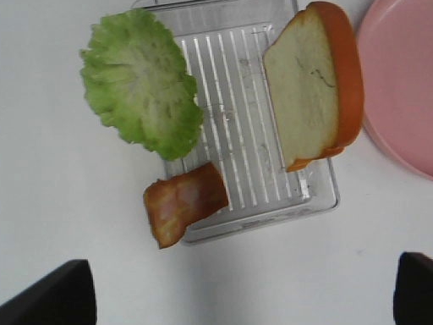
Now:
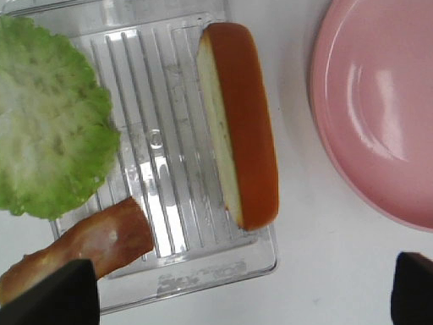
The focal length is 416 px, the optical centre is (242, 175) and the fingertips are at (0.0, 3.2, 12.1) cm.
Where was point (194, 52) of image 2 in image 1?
[263, 49]
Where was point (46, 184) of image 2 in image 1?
[163, 136]
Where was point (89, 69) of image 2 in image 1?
[183, 60]
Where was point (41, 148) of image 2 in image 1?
[159, 109]
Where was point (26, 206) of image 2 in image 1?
[154, 147]
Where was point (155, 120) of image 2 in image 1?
[229, 102]
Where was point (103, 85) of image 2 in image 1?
[191, 74]
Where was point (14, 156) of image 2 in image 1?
[145, 110]
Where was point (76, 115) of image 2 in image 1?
[177, 91]
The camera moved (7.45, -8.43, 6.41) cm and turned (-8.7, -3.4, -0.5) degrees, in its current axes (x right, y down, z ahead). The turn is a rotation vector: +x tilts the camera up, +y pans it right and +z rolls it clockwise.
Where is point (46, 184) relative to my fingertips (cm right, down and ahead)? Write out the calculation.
In image 1: (163, 136)
Lens distortion: small
Corrected for the turn = (163, 136) rotated by (8.7, 3.4, 0.5) degrees = (187, 71)
Disparity in x = 187 − 46 = 141 px
Pixels from centre = 187 − 242 = -55 px
Depth = (focal length × move right − pixels from centre × move ahead) / disparity = (416 × 7.45 − (-55) × 6.41) / 141 = (3099.2 − (-352.55)) / 141 = 3451.75 / 141 = 24.5 cm
Right of the camera ≈ -11.4 cm
Down from the camera ≈ 0.6 cm
From the fingertips = (right, down, depth) − fingertips = (-11.4, 0.6, 24.5) − (0.0, 3.2, 12.1) = (-11.4, -2.6, 12.4) cm
Would closing now pinch that exact spot? no
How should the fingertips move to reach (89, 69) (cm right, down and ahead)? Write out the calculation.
In image 1: (183, 60)
Lens distortion: small
Corrected for the turn = (183, 60) rotated by (8.7, 3.4, 0.5) degrees = (207, -11)
Disparity in x = 207 − 89 = 118 px
Pixels from centre = 207 − 242 = -35 px
Depth = (focal length × move right − pixels from centre × move ahead) / disparity = (416 × 7.45 − (-35) × 6.41) / 118 = (3099.2 − (-224.35)) / 118 = 3323.55 / 118 = 28.2 cm
Right of the camera = (x − centre x) × depth / focal length = (89 − 242) × 28.2 / 416 = -10.4 cm
Down from the camera = (y − centre y) × depth / focal length = (69 − 175) × 28.2 / 416 = -7.2 cm
From the fingertips = (right, down, depth) − fingertips = (-10.4, -7.2, 28.2) − (0.0, 3.2, 12.1) = (-10.4, -10.4, 16.1) cm
Would closing now pinch that exact spot? no
